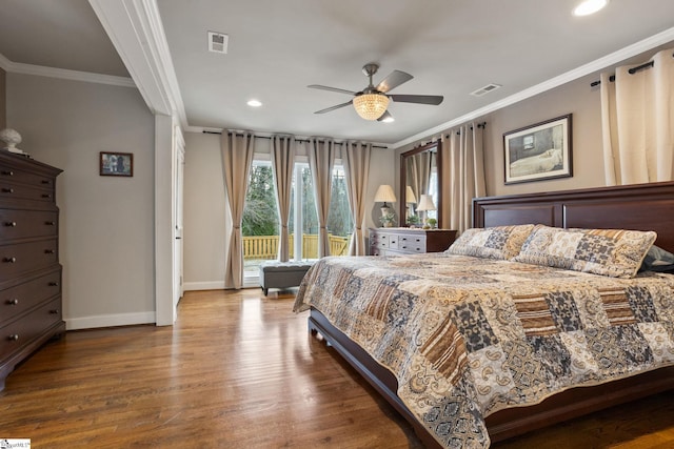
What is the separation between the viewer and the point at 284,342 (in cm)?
303

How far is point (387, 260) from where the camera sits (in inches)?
113

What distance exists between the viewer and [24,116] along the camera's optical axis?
310cm

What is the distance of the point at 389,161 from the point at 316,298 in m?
4.02

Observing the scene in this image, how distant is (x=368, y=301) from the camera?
210 cm

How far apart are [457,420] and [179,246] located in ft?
14.1

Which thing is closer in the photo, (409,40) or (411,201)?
(409,40)

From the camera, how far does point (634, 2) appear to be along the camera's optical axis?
2.16 metres

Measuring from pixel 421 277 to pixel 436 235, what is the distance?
2.48 metres

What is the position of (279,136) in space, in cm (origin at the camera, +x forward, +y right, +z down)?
(549, -94, -145)

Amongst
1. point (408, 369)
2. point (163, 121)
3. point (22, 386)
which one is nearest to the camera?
point (408, 369)

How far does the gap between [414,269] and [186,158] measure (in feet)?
13.9

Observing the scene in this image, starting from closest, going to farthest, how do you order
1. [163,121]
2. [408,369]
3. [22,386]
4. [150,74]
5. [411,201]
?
[408,369]
[22,386]
[150,74]
[163,121]
[411,201]

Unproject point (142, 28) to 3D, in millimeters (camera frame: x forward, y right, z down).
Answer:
(2047, -1184, -1194)

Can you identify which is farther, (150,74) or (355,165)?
(355,165)

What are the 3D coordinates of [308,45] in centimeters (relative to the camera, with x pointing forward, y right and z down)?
(270, -23, -144)

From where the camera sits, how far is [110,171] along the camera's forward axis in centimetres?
334

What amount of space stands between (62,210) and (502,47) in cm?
419

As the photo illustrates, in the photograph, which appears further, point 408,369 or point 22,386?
point 22,386

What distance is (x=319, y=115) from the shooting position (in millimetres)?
4496

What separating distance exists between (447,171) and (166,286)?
3.85 metres

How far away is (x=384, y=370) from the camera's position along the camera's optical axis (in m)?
1.90

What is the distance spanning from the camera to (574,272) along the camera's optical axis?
2.20 meters
